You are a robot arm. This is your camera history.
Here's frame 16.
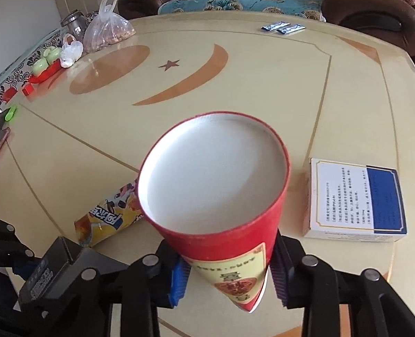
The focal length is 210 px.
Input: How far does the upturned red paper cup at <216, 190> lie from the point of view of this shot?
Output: Roughly 6.8 cm.
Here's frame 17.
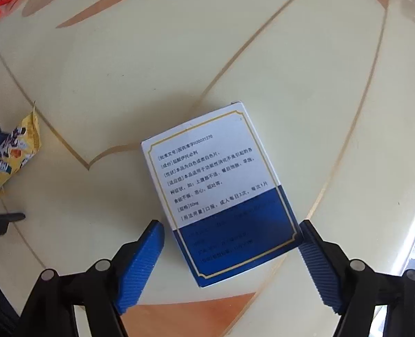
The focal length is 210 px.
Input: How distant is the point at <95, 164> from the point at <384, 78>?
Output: Roughly 23.3 cm.
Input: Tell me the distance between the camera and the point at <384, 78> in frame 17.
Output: Roughly 12.1 cm.
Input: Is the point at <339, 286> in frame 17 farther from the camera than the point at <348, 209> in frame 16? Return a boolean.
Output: False
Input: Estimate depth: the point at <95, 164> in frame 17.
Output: Roughly 12.4 cm.
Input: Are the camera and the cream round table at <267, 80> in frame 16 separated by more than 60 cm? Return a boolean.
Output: False
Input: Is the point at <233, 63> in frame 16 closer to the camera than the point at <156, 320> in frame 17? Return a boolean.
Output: False
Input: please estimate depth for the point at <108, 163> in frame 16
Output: Roughly 21.6 cm.
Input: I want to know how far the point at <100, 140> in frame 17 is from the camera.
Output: Roughly 12.6 cm.
